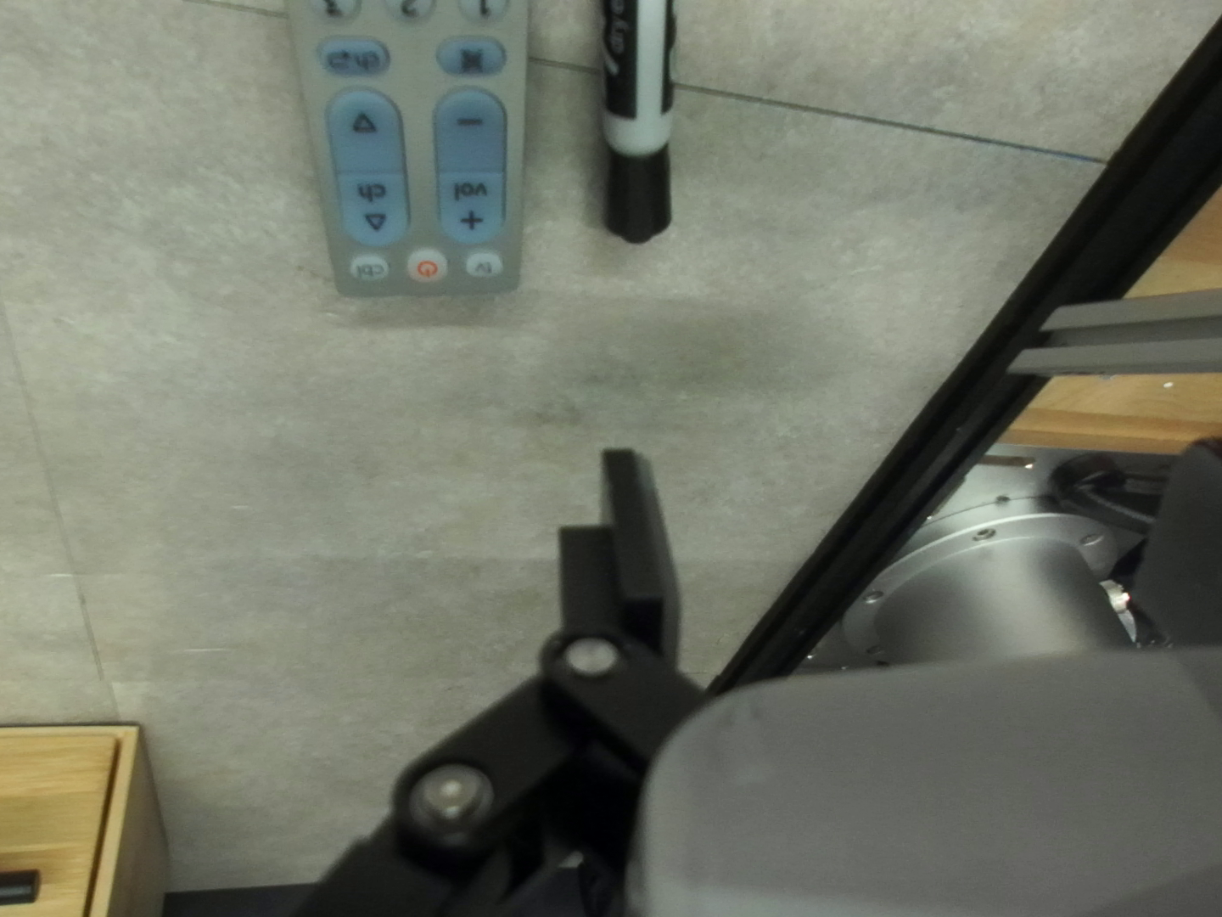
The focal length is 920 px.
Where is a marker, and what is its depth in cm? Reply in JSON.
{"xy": [632, 46], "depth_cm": 19.5}
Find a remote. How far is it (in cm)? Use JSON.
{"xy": [412, 64], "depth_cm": 18.6}
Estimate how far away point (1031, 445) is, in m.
0.351
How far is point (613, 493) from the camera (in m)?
0.131
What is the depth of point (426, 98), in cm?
19.2
